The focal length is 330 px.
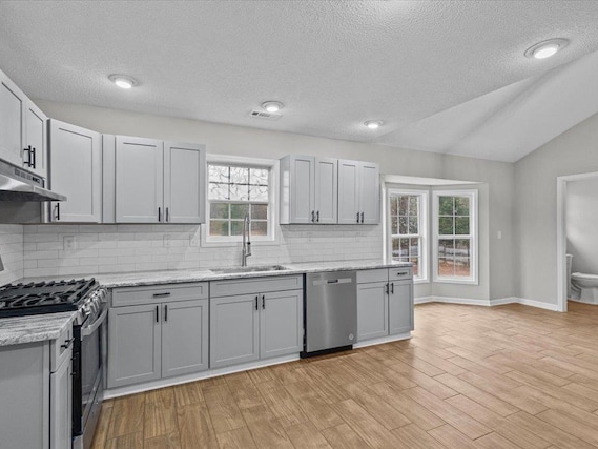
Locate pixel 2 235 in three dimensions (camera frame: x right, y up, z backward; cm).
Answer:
(-234, -8, -255)

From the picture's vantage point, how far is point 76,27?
1.99m

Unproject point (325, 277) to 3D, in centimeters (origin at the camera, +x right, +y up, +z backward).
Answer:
(28, -56, -352)

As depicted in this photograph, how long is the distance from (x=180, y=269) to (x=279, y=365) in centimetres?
142

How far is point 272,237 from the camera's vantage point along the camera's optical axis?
13.3 ft

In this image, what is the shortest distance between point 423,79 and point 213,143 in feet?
7.33

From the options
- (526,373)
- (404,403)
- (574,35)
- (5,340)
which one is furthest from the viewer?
(526,373)

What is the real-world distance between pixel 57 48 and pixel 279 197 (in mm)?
2461

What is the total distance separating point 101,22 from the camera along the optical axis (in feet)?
6.41

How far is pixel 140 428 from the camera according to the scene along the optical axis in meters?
2.23

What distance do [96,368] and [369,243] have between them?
3.51m

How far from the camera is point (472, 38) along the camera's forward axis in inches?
85.6

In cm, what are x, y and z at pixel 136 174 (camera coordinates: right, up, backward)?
(-153, 47, -305)

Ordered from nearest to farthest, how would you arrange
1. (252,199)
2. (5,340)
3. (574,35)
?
(5,340), (574,35), (252,199)

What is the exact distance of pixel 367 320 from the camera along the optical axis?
3.79 m

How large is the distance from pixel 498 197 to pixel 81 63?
619 cm

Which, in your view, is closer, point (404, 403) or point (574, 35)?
point (574, 35)

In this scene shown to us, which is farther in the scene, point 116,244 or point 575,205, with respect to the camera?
point 575,205

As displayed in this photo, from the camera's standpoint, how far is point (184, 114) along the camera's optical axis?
11.3 ft

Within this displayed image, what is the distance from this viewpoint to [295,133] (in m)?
4.19

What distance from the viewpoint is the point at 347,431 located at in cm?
222

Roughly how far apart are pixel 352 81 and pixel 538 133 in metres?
4.05

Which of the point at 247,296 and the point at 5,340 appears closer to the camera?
the point at 5,340
